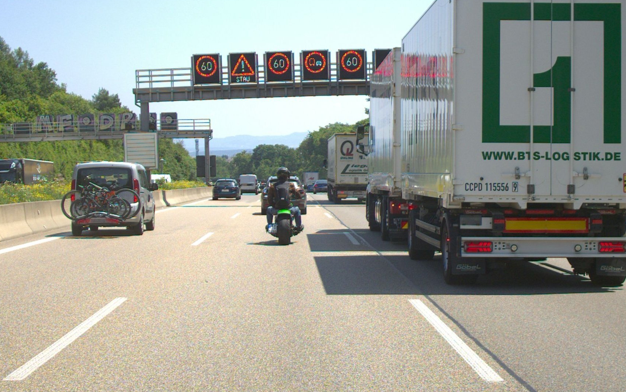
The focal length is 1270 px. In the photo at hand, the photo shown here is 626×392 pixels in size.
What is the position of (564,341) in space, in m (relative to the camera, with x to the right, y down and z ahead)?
(2.26, 1.30, 11.44)

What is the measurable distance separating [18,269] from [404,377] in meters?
11.5

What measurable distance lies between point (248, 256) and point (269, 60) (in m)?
44.4

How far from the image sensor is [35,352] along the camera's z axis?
1045 cm

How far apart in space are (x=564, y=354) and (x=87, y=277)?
29.4 feet

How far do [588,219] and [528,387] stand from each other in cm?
724

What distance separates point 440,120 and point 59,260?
279 inches

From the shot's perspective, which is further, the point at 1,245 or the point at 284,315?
the point at 1,245

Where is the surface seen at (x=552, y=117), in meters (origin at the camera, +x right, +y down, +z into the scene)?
(2.95, -0.96, 15.60)

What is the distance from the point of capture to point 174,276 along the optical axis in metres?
18.0

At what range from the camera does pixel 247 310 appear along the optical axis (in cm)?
1363

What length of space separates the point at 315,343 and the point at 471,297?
476cm

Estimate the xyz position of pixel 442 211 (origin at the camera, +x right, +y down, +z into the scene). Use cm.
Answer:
(208, 25, 2037)

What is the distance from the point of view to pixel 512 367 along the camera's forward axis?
984cm

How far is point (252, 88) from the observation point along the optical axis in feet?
220

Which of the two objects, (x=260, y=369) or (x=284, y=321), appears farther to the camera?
(x=284, y=321)

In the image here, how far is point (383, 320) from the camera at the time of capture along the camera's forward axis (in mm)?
12881

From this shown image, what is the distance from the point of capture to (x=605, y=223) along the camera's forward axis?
15868 millimetres

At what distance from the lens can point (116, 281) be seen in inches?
680

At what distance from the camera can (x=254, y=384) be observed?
8864 millimetres

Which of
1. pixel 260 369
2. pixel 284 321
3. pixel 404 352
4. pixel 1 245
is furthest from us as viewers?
pixel 1 245

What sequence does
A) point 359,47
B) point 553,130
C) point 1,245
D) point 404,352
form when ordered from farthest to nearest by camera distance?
point 359,47, point 1,245, point 553,130, point 404,352

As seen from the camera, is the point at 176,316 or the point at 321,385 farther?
the point at 176,316
